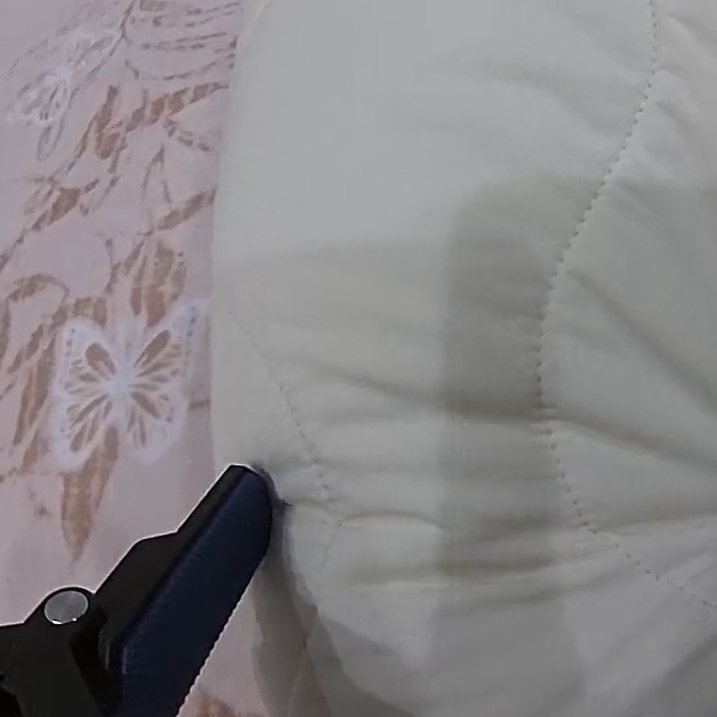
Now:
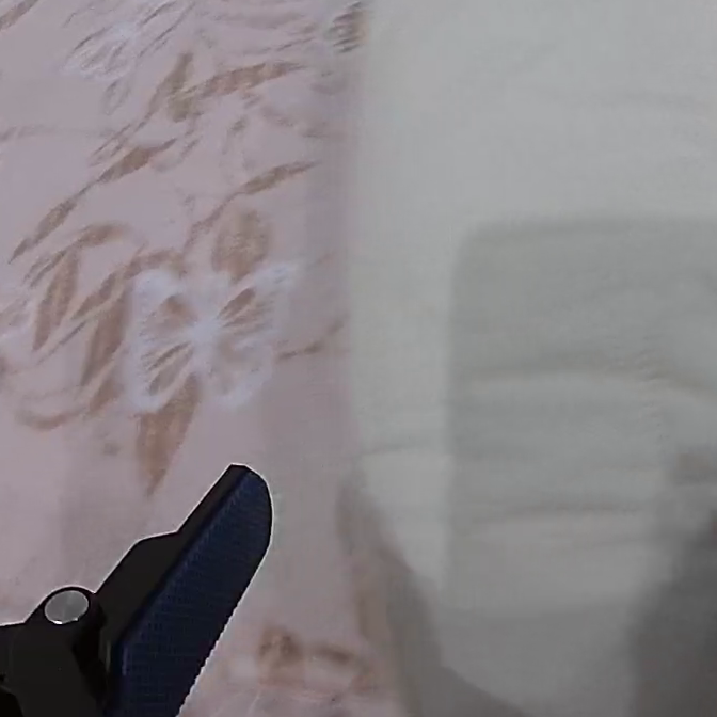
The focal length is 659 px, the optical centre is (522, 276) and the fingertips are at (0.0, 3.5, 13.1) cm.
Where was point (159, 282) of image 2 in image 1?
[82, 330]
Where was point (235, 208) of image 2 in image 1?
[153, 245]
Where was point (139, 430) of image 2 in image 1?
[63, 489]
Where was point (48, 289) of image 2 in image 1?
out of view
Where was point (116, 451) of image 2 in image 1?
[46, 512]
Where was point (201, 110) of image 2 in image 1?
[125, 144]
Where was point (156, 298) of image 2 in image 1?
[79, 347]
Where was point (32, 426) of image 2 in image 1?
out of view
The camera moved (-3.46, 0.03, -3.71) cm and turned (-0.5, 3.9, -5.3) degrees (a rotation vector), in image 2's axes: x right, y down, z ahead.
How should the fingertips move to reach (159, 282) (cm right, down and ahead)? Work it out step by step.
Match in image 1: (82, 330)
Lens distortion: too large to triangulate
Depth by eye ≈ 22.4 cm
Right of the camera ≈ -13.8 cm
Down from the camera ≈ 0.2 cm
From the fingertips = (right, down, depth) - fingertips = (-13.8, 0.2, 22.4) - (0.0, 3.5, 13.1) = (-13.8, -3.3, 9.3) cm
Is that point where the fingertips would close? no
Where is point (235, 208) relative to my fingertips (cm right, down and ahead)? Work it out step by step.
Match in image 1: (153, 245)
Lens distortion: too large to triangulate
Depth by eye ≈ 24.0 cm
Right of the camera ≈ -11.3 cm
Down from the camera ≈ -2.7 cm
From the fingertips = (right, down, depth) - fingertips = (-11.3, -2.7, 24.0) - (0.0, 3.5, 13.1) = (-11.3, -6.2, 10.9) cm
Is that point where the fingertips would close? no
